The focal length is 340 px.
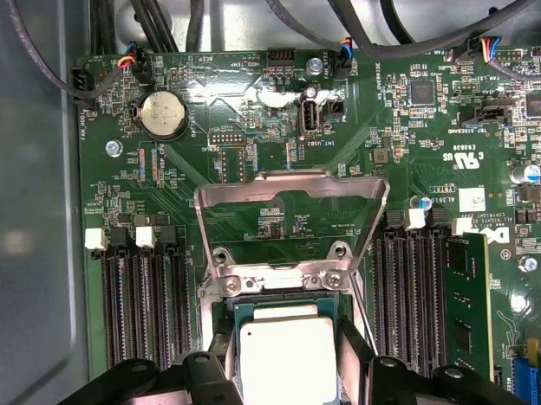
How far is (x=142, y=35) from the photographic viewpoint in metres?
0.175

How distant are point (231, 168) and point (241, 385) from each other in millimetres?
97

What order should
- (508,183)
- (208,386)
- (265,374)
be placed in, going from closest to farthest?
1. (208,386)
2. (265,374)
3. (508,183)

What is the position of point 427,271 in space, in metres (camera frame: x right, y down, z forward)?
(0.073, 0.032, 0.159)

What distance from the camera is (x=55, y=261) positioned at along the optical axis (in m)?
0.137

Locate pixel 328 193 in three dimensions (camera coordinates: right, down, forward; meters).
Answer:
(0.027, -0.004, 0.162)

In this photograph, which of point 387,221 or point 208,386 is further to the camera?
point 387,221

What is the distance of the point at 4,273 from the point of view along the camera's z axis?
10.8 cm

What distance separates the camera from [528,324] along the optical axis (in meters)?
0.167

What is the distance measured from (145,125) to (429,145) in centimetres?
13.3

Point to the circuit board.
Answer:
(250, 109)

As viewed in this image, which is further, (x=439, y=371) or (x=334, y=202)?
(x=334, y=202)

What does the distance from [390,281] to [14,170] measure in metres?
0.158

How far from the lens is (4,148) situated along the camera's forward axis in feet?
0.367

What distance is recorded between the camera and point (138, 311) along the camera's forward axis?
0.500 ft

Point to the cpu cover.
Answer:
(290,188)

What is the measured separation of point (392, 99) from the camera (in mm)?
166

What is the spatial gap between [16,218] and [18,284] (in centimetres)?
2.3

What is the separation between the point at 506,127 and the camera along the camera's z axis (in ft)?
0.553
